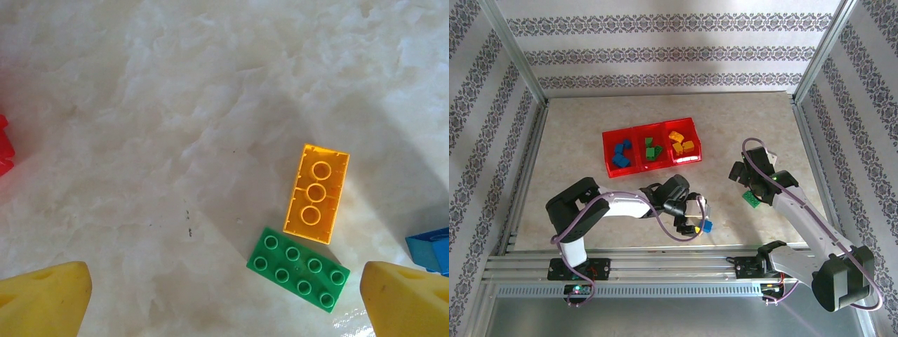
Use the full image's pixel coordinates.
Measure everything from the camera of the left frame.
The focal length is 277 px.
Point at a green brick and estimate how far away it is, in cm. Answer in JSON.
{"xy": [298, 279], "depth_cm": 18.5}
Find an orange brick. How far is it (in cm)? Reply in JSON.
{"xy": [316, 193], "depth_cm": 19.4}
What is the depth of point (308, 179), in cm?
19.7
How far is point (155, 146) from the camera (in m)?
0.234
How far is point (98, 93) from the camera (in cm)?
24.8
